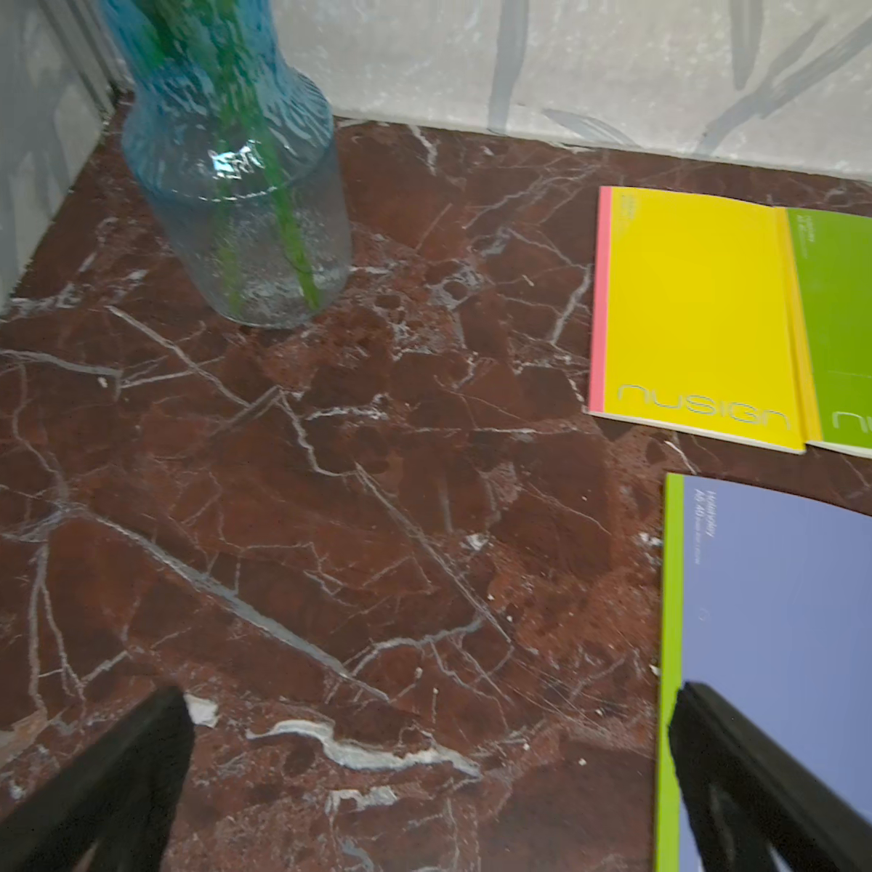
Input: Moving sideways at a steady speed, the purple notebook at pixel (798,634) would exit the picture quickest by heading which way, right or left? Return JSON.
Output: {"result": "right"}
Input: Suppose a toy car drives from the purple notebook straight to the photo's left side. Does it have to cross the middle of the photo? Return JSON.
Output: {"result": "yes"}
